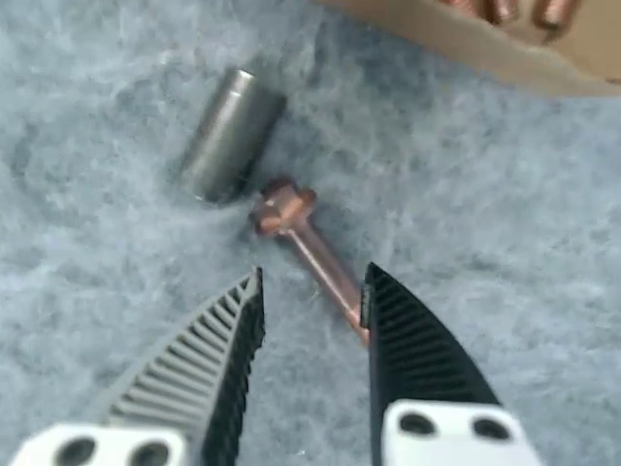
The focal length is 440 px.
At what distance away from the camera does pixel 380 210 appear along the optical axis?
13.1 centimetres

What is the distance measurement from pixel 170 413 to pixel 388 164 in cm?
8.5

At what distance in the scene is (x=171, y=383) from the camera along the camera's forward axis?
86mm

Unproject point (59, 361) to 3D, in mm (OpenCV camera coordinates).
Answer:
(-72, 38, 130)

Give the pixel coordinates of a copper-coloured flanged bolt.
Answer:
(306, 238)

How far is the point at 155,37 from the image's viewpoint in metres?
0.109

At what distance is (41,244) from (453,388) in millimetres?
109

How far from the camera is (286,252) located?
0.424 feet

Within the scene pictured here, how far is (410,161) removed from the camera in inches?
5.01

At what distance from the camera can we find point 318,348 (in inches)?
5.50

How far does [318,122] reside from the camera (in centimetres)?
12.0

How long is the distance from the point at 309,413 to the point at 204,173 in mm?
86

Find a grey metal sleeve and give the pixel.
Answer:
(229, 132)

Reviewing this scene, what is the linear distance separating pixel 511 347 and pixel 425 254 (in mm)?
48

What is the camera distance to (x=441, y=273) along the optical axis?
13.9 centimetres

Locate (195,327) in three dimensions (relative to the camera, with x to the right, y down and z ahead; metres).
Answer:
(-0.024, 0.022, 0.100)
